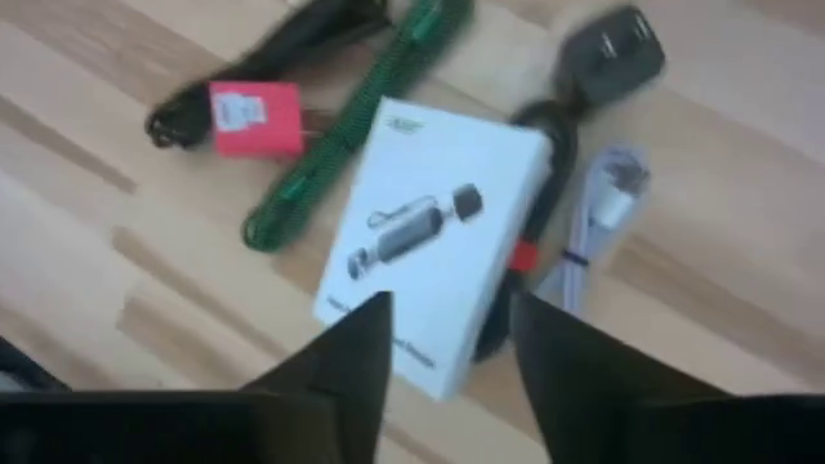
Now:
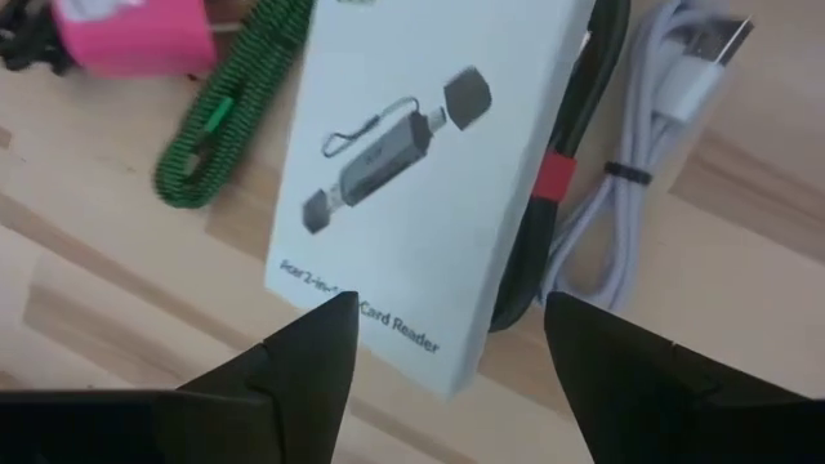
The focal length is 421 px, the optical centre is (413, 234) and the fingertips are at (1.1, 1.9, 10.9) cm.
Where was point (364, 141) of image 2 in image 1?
[396, 220]
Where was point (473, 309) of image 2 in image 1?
[458, 340]
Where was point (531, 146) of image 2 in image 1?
[504, 237]
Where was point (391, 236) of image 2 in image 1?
[411, 286]
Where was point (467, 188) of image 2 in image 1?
[462, 259]
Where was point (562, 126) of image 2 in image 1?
[528, 223]
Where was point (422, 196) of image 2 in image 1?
[433, 261]
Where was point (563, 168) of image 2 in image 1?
[528, 250]
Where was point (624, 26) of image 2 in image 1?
[572, 164]
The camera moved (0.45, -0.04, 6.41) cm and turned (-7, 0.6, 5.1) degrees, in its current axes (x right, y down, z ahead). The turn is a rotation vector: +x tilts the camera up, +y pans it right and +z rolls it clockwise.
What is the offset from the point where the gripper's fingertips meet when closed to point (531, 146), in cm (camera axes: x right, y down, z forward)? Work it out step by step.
In image 1: (504, 237)
Lens distortion: small
Corrected for the turn = (504, 237) rotated by (7, -0.6, -5.1) degrees = (498, 177)
Parallax in x = 498 - 531 = -33 px
Pixels from centre = 498 - 413 = 85 px
Depth = (focal length × move right - pixels from centre × move ahead) / parallax = (421 × 0.45 - 85 × 6.41) / (-33) = (189.45 - 544.85) / (-33) = -355.4 / (-33) = 10.8 cm
Right of the camera = (x - centre x) × depth / focal length = (531 - 413) × 10.8 / 421 = 3.0 cm
Down from the camera = (y - centre y) × depth / focal length = (146 - 234) × 10.8 / 421 = -2.3 cm
Offset = (right, down, depth) - fingertips = (3.0, -2.3, 10.8) - (1.1, 1.9, 10.9) = (1.9, -4.2, -0.1) cm
Is that point where the fingertips would close? no
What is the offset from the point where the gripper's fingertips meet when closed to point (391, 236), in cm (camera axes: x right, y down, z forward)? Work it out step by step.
In image 1: (411, 286)
Lens distortion: small
Corrected for the turn = (411, 286) rotated by (7, -0.6, -5.1) degrees = (409, 235)
Parallax in x = 409 - 391 = 18 px
Pixels from centre = 409 - 413 = -4 px
Depth = (focal length × move right - pixels from centre × move ahead) / parallax = (421 × 0.45 - (-4) × 6.41) / 18 = (189.45 - (-25.64)) / 18 = 215.09 / 18 = 11.9 cm
Right of the camera = (x - centre x) × depth / focal length = (391 - 413) × 11.9 / 421 = -0.6 cm
Down from the camera = (y - centre y) × depth / focal length = (236 - 234) × 11.9 / 421 = 0.1 cm
Offset = (right, down, depth) - fingertips = (-0.6, 0.1, 11.9) - (1.1, 1.9, 10.9) = (-1.7, -1.8, 1.0) cm
Is that point where the fingertips would close? no
